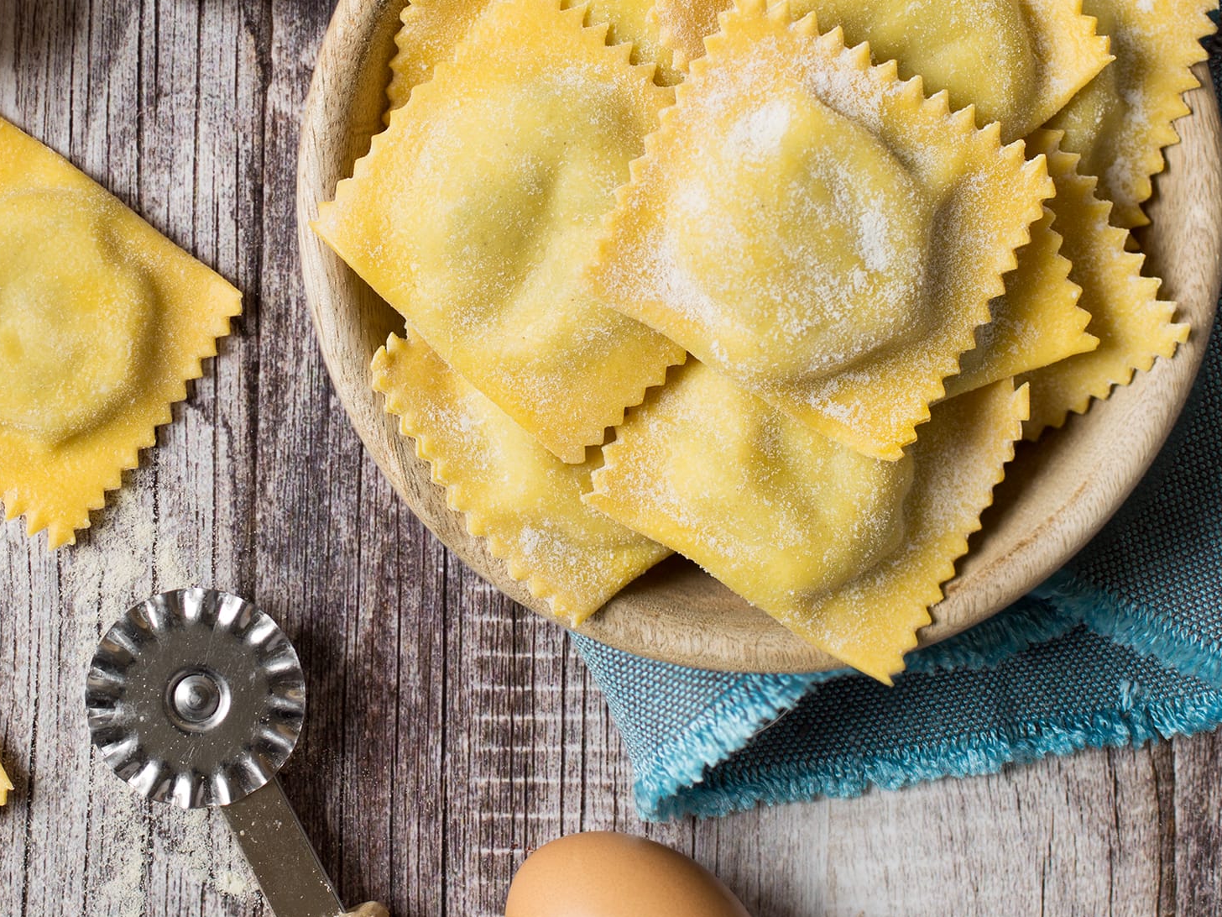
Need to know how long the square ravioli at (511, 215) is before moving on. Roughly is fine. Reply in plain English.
The length of the square ravioli at (511, 215) is about 76 mm.
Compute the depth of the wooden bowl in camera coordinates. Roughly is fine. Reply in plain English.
The wooden bowl has a depth from the camera of 391 mm.
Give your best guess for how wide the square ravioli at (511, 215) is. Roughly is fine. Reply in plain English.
The real width of the square ravioli at (511, 215) is roughly 48 mm.
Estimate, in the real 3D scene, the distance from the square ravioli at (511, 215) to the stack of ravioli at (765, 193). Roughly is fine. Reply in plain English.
Between the square ravioli at (511, 215) and the stack of ravioli at (765, 193), the distance is 42 mm.
